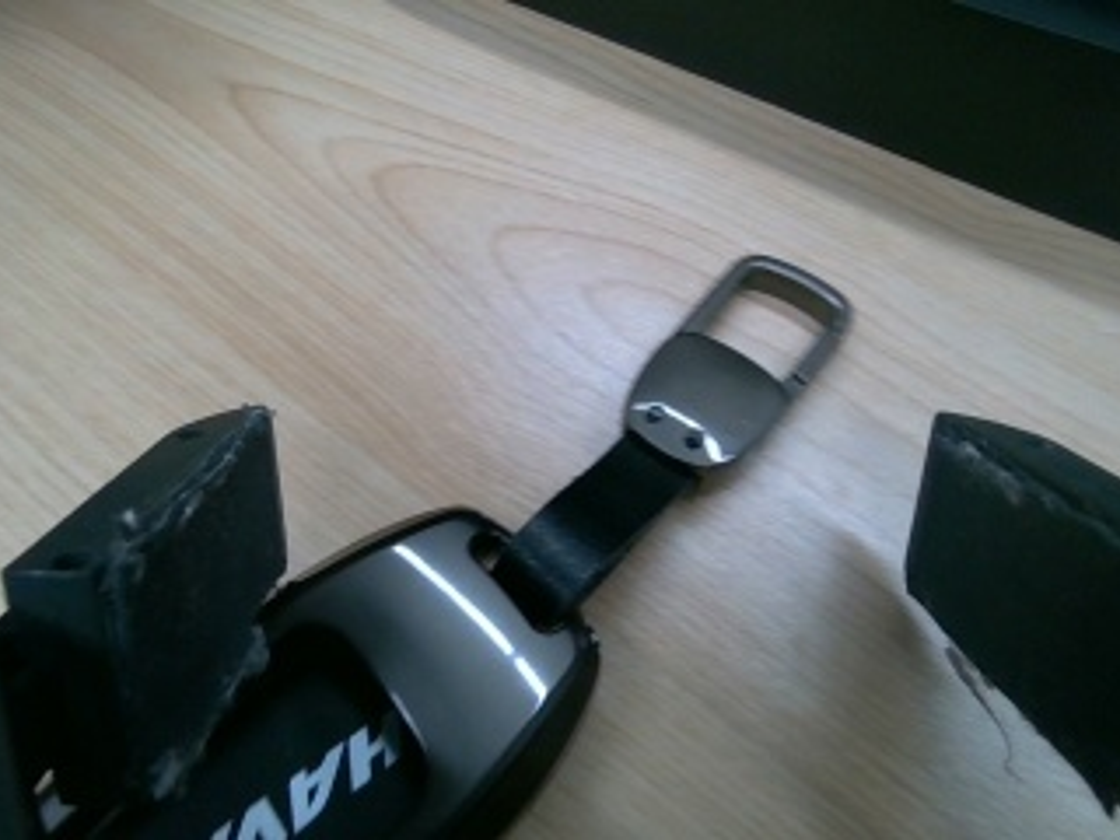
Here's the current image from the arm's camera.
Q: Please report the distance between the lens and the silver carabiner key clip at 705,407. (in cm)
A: about 11.1 centimetres
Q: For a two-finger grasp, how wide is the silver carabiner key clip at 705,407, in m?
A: about 0.021 metres
